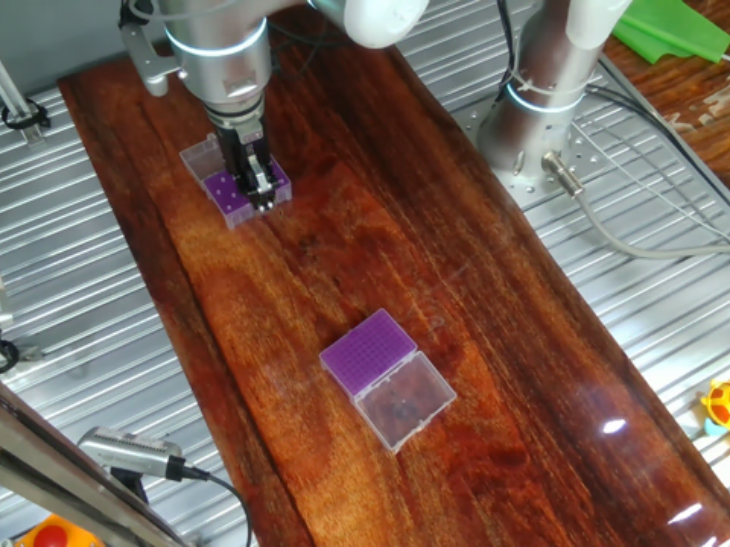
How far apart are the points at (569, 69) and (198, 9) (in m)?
0.578
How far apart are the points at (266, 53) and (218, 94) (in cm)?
6.6
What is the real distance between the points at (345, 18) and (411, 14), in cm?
6.4
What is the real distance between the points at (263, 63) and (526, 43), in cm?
45.2
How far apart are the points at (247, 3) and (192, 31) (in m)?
0.057
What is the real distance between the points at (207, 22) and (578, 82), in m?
0.607
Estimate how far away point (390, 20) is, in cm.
63.2
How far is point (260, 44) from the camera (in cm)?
71.9
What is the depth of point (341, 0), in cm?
62.0
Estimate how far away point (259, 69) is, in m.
0.728
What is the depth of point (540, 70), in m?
1.016
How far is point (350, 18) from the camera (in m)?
0.625
